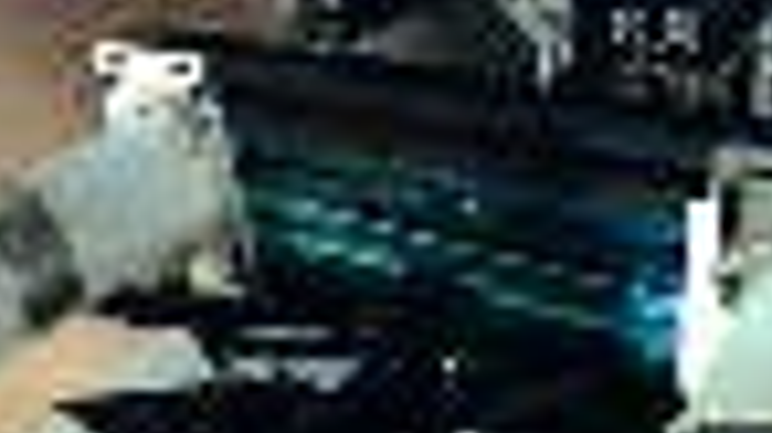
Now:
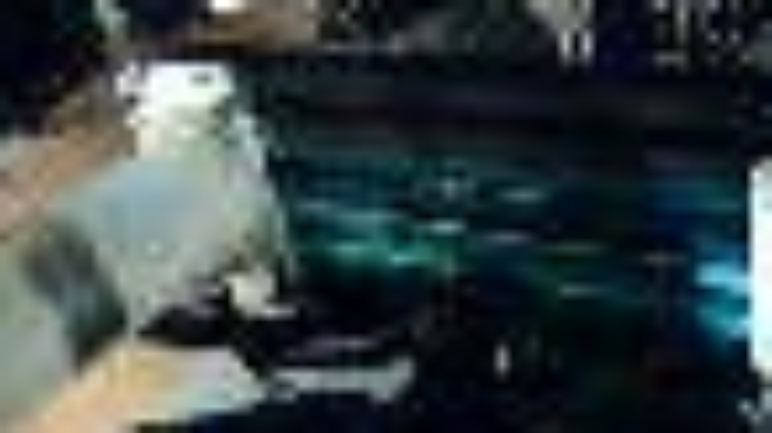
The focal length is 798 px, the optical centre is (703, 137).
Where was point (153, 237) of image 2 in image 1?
[116, 214]
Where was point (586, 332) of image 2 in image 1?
[517, 346]
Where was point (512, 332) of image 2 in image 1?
[449, 338]
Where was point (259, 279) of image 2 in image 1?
[217, 263]
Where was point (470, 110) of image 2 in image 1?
[428, 121]
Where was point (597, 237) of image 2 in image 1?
[544, 254]
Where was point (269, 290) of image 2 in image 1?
[226, 273]
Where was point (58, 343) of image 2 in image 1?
[15, 308]
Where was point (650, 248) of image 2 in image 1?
[592, 270]
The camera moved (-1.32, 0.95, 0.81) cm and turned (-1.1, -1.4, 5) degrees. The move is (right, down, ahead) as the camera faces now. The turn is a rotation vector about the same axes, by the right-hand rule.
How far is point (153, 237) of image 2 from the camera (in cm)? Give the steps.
Same point in image 1: (116, 214)
Lens distortion: too large to triangulate
Depth: about 42.3 cm
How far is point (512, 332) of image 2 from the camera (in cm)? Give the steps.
Same point in image 1: (449, 338)
Lens distortion: too large to triangulate
Depth: about 47.9 cm
